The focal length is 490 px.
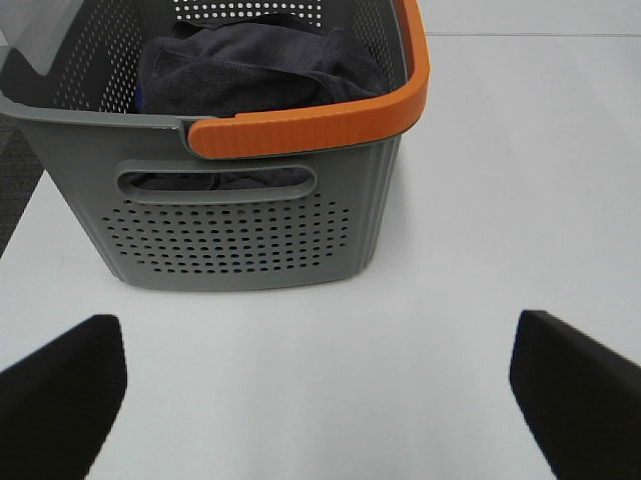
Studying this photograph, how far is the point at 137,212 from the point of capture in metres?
0.327

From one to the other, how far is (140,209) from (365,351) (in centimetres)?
19.3

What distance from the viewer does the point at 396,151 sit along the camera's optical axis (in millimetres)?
321

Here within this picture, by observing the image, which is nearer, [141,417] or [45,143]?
[45,143]

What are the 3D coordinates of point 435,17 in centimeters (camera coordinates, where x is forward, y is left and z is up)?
(71.6, -16.8, 28.9)

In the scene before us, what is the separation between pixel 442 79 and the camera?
615 millimetres

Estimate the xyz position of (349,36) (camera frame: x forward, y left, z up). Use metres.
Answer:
(0.446, -0.027, 0.163)

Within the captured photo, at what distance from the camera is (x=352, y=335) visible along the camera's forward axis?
38.6 cm

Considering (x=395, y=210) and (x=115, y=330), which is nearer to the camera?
(x=115, y=330)

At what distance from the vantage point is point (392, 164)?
327mm

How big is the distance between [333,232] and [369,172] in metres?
0.062

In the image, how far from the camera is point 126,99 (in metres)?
0.508

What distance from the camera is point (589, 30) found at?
0.692 meters

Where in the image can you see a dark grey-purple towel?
(255, 65)

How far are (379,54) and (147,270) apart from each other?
0.268m

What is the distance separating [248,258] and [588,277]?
0.287 meters

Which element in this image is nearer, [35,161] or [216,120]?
[216,120]

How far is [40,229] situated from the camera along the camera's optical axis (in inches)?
17.96
